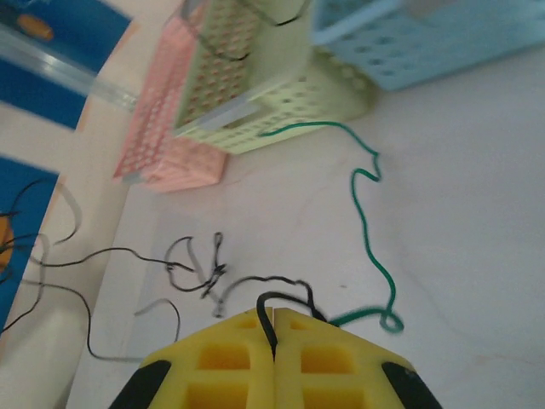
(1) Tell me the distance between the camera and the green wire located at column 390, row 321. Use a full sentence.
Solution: Seen from the camera, the green wire located at column 390, row 321 lies at a depth of 8.0 inches.
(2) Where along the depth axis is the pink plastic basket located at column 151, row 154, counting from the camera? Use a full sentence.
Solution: Judging by eye, the pink plastic basket located at column 151, row 154 is 22.0 inches from the camera.
